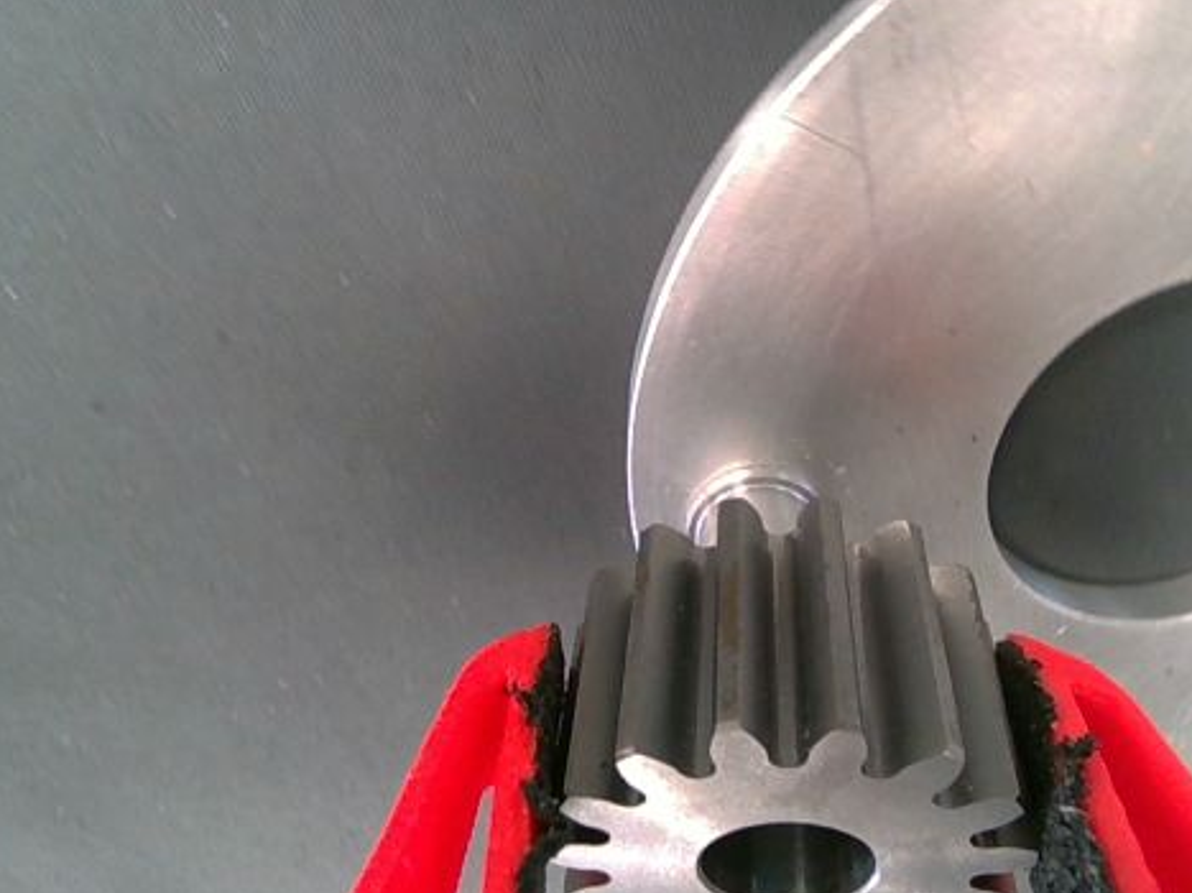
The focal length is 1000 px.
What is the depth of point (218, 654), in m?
0.135
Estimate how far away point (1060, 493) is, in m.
0.128
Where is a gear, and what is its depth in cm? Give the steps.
Position in the image: (795, 776)
Edges: (569, 718), (1011, 755)
Size in pixels = √((1011 - 569)² + (755 - 718)²) = 444 px
Physical size ≈ 3.7 cm
Depth = focal length × physical size / size in pixels = 1000 × 3.7 / 444 = 8.3 cm
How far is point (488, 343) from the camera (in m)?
0.113
